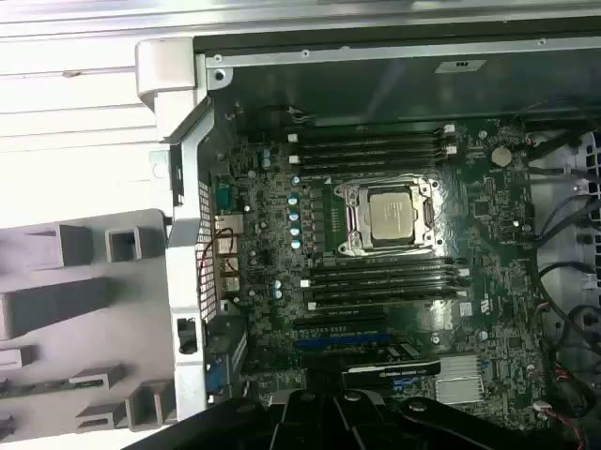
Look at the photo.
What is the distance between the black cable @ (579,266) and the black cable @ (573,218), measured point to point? 2.3 inches.
